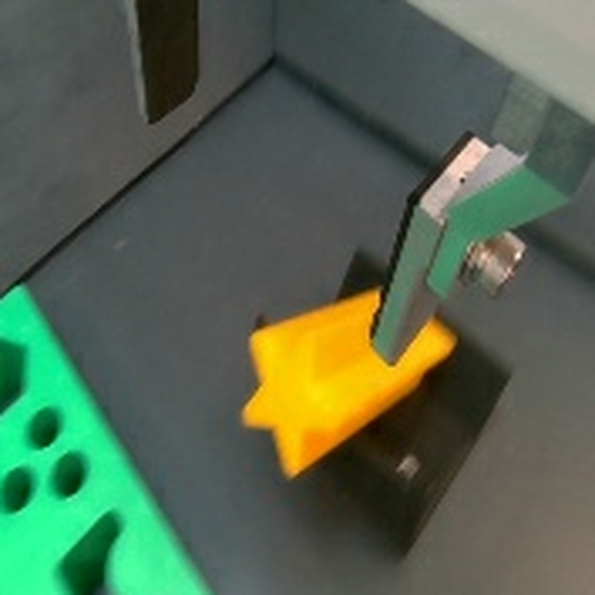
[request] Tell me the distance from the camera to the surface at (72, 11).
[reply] ~17.3 in
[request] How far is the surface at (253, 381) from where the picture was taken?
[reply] ~15.0 in
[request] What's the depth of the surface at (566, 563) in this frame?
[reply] ~12.8 in
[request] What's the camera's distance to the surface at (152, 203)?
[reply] ~18.4 in
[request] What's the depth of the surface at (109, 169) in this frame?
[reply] ~18.0 in
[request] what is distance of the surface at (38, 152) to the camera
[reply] ~16.7 in
